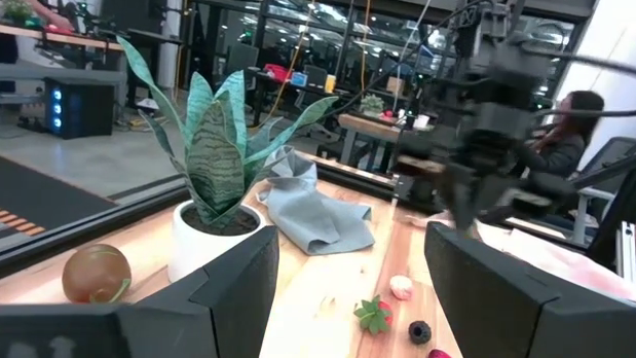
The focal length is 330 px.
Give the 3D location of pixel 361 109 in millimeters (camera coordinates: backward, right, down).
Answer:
(-2339, 303, -487)

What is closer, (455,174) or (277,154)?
(455,174)

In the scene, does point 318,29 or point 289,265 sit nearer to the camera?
point 289,265

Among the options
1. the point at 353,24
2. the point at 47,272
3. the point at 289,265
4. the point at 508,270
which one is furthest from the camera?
the point at 353,24

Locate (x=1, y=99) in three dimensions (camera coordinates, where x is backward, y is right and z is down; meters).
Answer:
(-2.736, -2.612, -0.658)

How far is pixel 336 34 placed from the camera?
430.4 cm

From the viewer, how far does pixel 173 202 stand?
1.677 feet

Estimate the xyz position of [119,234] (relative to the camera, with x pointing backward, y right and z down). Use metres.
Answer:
(-0.413, -0.247, 0.069)

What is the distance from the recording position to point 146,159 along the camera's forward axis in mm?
2901

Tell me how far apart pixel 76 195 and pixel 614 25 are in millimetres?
4991

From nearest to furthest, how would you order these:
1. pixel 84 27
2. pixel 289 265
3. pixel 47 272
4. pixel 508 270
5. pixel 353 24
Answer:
pixel 508 270
pixel 47 272
pixel 289 265
pixel 84 27
pixel 353 24

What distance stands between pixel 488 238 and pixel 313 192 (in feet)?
1.185

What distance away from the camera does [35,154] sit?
2.472m

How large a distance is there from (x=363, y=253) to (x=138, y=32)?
3.859m

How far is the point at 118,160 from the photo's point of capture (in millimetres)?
2734

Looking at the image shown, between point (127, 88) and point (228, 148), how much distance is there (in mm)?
3729

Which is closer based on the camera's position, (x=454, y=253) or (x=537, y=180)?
(x=454, y=253)

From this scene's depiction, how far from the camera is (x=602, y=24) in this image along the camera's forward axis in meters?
3.409

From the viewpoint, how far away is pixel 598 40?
342.2 centimetres

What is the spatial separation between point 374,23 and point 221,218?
4410mm

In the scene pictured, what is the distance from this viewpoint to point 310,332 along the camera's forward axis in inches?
12.89

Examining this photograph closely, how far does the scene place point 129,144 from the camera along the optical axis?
3144 millimetres

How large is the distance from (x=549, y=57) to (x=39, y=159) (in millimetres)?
3081
